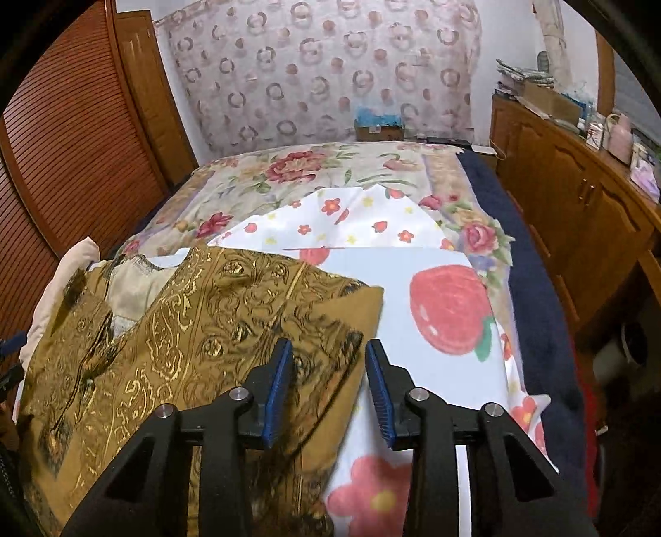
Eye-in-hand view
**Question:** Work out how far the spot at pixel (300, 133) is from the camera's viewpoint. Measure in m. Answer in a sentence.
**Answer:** Measured from the camera, the spot at pixel (300, 133) is 1.70 metres away.

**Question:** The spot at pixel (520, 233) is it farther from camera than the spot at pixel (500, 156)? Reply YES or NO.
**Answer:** NO

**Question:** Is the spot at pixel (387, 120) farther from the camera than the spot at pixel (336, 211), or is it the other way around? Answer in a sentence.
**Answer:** Comparing the spot at pixel (387, 120) with the spot at pixel (336, 211), the object at greater depth is the spot at pixel (387, 120).

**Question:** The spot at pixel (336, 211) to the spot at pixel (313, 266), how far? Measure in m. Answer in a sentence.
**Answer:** As the crow flies, the spot at pixel (336, 211) to the spot at pixel (313, 266) is 0.46 metres.

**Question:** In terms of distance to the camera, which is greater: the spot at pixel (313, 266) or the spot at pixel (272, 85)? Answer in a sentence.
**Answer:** Comparing how far the spot at pixel (313, 266) and the spot at pixel (272, 85) are from the camera, the farther is the spot at pixel (272, 85).

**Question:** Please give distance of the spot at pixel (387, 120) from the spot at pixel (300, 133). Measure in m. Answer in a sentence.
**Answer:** The straight-line distance between the spot at pixel (387, 120) and the spot at pixel (300, 133) is 0.66 metres.

